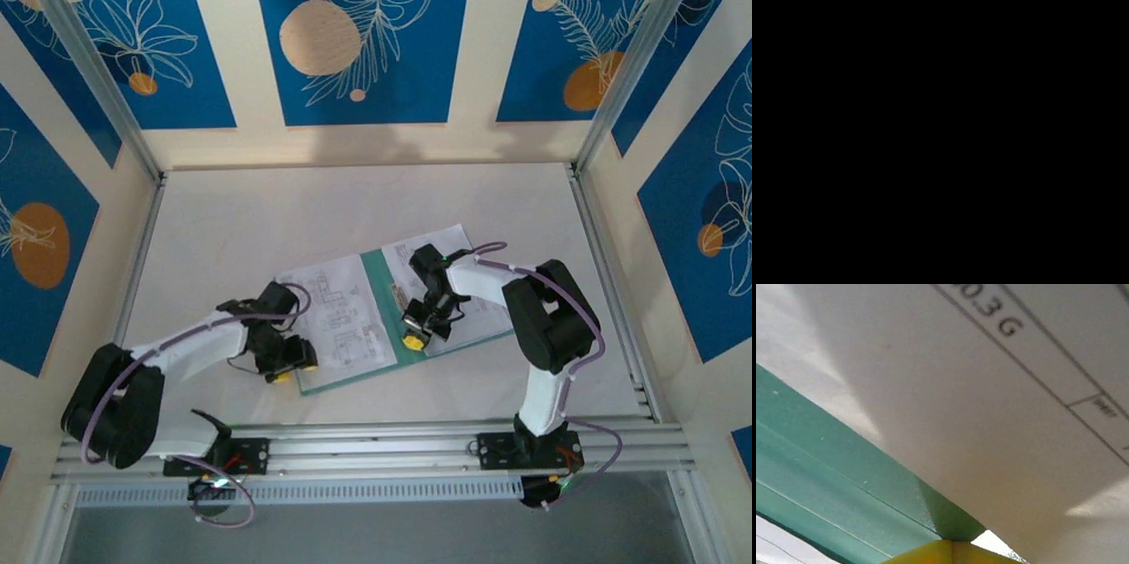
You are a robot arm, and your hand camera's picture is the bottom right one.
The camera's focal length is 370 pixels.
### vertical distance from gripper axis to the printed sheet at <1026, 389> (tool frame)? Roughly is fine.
55 millimetres up.

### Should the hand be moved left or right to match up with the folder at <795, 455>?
Left.

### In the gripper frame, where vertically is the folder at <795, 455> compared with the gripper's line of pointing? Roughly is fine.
32 millimetres up.

